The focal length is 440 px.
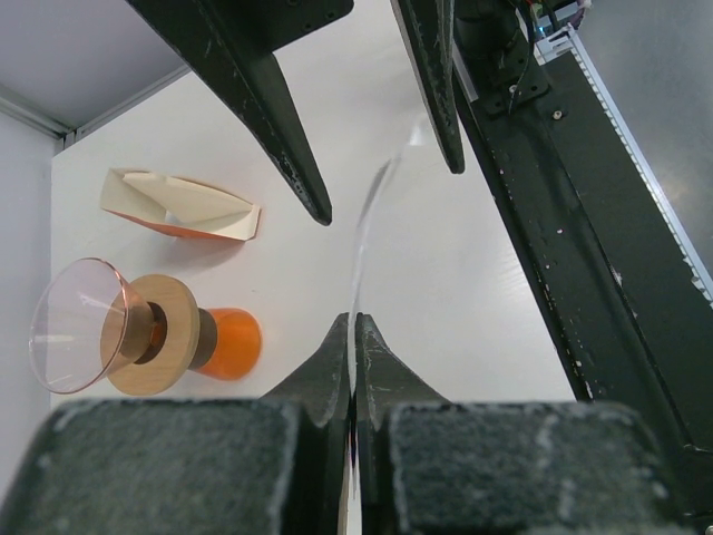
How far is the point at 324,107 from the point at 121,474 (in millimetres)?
610

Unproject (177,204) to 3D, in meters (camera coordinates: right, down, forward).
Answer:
(-0.243, -0.088, 0.576)

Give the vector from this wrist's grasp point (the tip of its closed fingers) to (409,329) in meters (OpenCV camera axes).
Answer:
(0.055, 0.046, 0.323)

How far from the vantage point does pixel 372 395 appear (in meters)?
0.081

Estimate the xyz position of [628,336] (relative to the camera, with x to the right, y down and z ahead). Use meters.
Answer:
(0.243, 0.059, 0.390)

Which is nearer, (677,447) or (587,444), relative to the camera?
(587,444)

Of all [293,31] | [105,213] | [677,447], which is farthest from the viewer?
[105,213]

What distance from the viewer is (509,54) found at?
491 mm

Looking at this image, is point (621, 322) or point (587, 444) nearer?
point (587, 444)

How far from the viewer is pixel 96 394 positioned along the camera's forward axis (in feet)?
2.050

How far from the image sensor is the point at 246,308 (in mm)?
560

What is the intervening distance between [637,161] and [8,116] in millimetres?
988

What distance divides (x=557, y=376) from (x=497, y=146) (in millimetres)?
251

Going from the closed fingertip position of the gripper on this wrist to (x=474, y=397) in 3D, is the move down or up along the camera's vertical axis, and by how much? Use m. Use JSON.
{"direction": "down", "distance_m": 0.108}

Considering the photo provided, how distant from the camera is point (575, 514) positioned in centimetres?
3.0

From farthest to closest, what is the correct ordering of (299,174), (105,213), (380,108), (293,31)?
(105,213), (380,108), (293,31), (299,174)

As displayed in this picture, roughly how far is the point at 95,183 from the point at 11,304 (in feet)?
0.763

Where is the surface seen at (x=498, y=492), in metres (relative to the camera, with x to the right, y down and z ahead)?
(0.010, 0.016, 0.030)

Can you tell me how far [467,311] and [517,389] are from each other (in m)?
0.090

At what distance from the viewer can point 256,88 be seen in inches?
5.23

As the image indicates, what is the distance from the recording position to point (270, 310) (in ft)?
1.790

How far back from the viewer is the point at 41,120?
0.818m

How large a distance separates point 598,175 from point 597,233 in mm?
61

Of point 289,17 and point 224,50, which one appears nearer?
point 224,50

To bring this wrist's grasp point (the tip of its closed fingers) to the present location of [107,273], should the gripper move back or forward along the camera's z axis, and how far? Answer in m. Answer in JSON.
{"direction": "forward", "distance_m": 0.237}

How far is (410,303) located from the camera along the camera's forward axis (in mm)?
479

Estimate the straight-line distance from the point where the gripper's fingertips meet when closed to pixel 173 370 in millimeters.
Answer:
317
